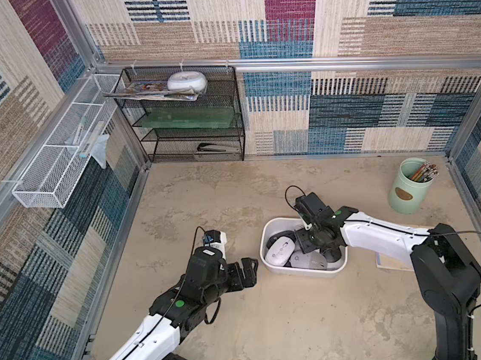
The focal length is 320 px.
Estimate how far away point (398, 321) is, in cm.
85.4
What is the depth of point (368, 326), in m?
0.84
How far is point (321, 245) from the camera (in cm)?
83.8
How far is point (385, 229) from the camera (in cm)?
60.0
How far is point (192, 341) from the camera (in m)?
0.83
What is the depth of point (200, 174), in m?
1.18
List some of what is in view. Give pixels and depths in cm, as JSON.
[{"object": "bundle of pencils", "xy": [427, 172], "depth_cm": 93.9}, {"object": "black stapler bottom shelf", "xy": [214, 147], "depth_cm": 110.5}, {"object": "black wire shelf rack", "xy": [168, 135], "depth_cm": 117.1}]
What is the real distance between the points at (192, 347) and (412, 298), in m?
0.60
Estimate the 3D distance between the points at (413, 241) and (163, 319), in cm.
44.8
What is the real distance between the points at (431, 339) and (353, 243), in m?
0.39
